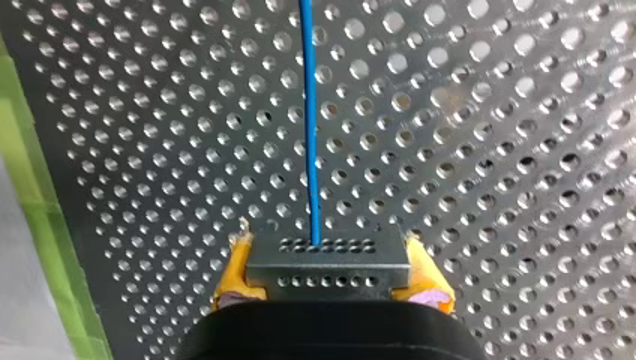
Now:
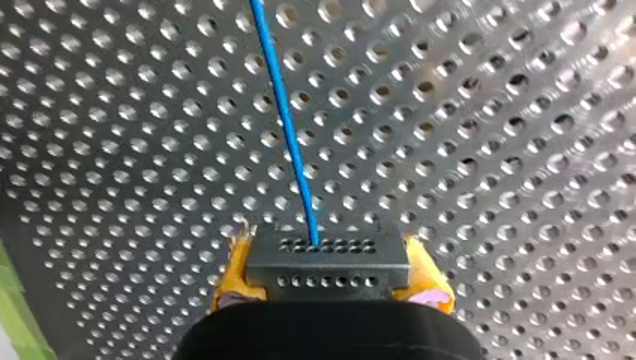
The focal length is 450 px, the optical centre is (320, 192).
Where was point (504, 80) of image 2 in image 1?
[558, 195]
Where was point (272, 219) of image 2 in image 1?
hidden
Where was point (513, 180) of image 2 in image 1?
[570, 279]
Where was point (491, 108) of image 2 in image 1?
[547, 217]
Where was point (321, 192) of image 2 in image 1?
hidden
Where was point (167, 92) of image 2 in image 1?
[264, 197]
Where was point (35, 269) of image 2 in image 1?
[127, 343]
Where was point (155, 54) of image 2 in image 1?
[257, 169]
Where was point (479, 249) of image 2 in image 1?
[541, 340]
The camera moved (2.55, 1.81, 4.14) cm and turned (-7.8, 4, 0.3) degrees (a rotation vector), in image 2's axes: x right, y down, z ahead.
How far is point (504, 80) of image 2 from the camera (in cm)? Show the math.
In image 1: (558, 195)
Lens distortion: small
Corrected for the turn = (558, 195) rotated by (7.8, -4, -0.3) degrees = (521, 133)
Parallax in y = 133 − 80 = 53 px
Pixels from centre = 133 − 192 = -59 px
Depth = (focal length × move down − pixels from centre × move ahead) / parallax = (450 × 1.81 − (-59) × 4.14) / 53 = (814.5 − (-244.26)) / 53 = 1058.76 / 53 = 20.0 cm
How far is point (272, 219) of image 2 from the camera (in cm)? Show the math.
In image 1: hidden, so can't triangulate
Estimated depth ≈ 26.8 cm
